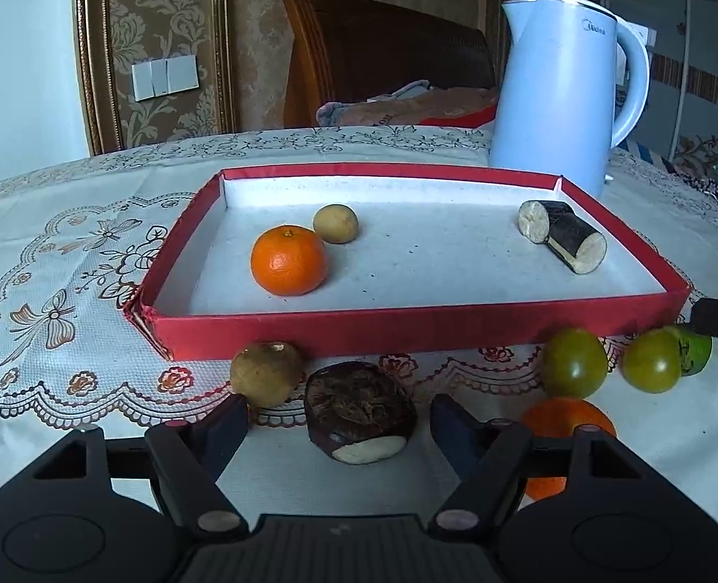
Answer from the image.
Point (502, 44) has a depth from the camera of 261.6 cm.
Of point (519, 23) and point (411, 370), the lower depth value goes to point (411, 370).
When point (233, 111) and point (372, 140) are compared by camera distance, the farther is point (233, 111).
Along the optical axis, point (388, 175) is offset behind point (194, 441) by 24.0 cm.
